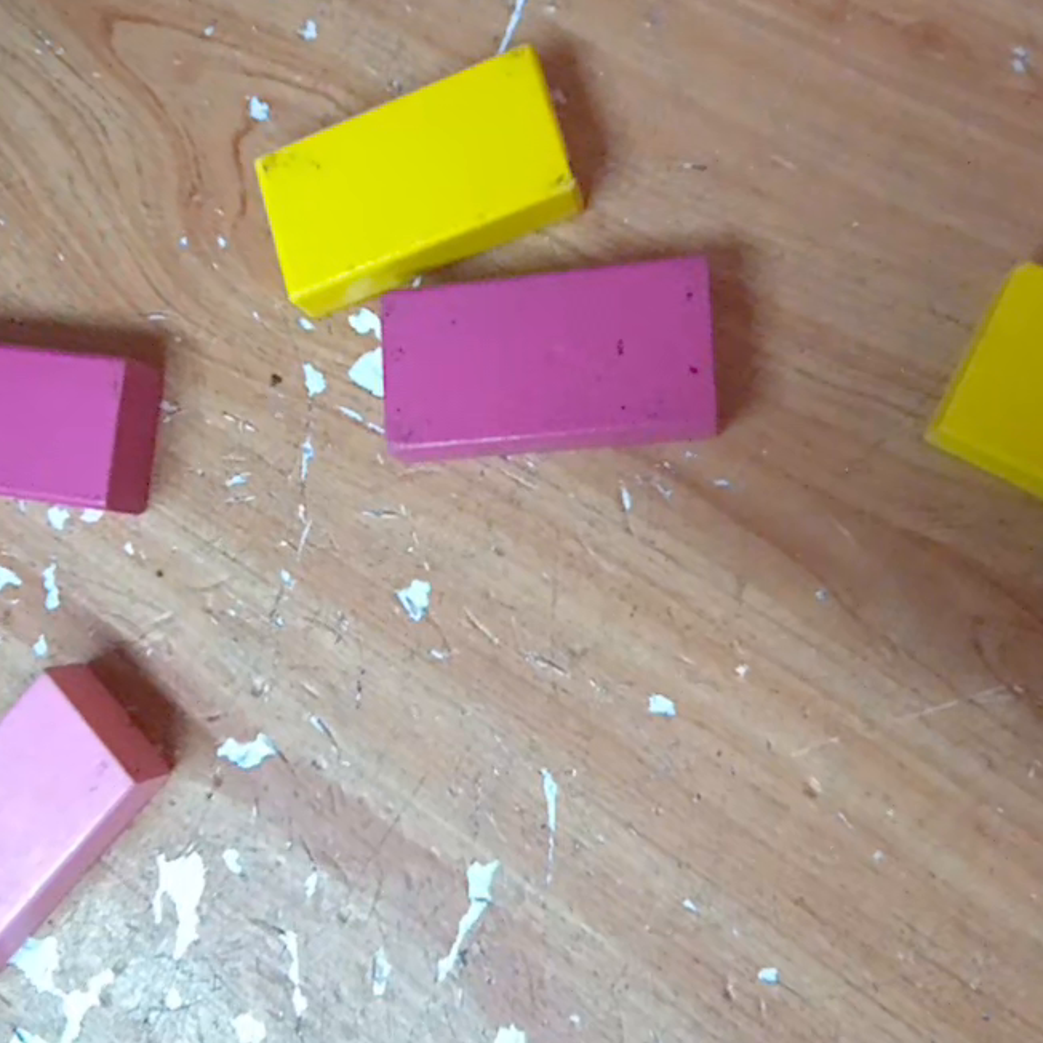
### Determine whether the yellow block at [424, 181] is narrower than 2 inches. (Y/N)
Y

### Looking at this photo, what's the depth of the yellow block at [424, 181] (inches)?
8.1 inches

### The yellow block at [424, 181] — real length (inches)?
2.3 inches

